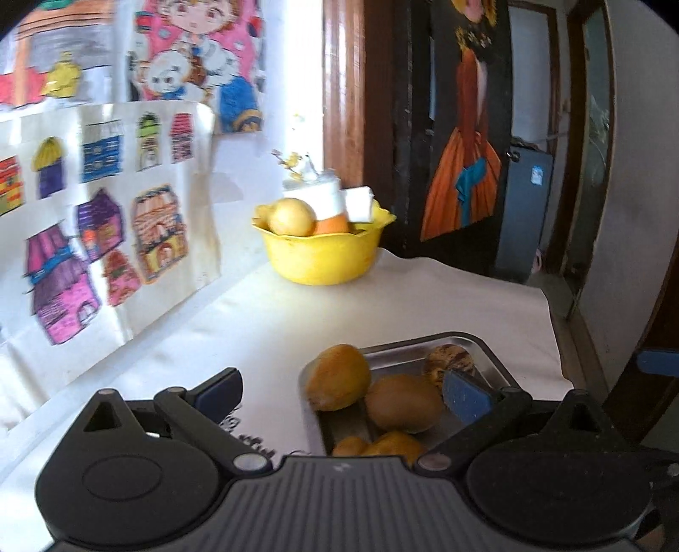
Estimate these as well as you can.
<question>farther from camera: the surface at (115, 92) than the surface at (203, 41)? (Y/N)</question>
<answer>N</answer>
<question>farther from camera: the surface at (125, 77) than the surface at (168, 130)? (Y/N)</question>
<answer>N</answer>
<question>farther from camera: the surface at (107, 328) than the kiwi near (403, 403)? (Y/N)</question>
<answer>Y</answer>
